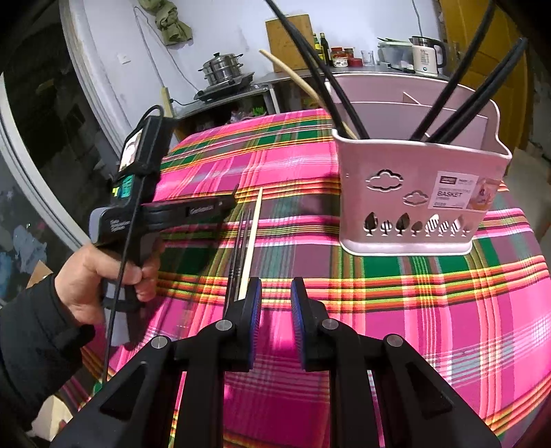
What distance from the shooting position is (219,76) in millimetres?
1056

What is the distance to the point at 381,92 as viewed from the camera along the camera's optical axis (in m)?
0.15

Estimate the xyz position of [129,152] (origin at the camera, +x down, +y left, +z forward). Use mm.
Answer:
(-73, 133, 152)

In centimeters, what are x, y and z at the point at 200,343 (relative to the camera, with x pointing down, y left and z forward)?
(4.2, 2.8, 6.8)

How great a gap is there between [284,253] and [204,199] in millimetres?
93

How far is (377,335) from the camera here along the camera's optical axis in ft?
0.44

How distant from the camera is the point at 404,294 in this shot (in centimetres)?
14.6

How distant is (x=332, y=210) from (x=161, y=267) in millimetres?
220

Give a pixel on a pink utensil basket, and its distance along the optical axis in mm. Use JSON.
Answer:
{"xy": [416, 193], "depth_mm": 124}

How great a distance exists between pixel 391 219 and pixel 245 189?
208mm

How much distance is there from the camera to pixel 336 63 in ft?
3.31

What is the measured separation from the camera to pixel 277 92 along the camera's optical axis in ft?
3.52

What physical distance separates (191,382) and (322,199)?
0.23 m

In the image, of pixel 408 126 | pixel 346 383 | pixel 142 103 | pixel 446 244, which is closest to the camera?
pixel 346 383

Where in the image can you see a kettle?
(425, 57)

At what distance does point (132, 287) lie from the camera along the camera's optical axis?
0.521 feet

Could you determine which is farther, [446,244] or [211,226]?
[211,226]

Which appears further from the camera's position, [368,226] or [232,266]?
[232,266]

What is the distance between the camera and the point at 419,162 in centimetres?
10.6
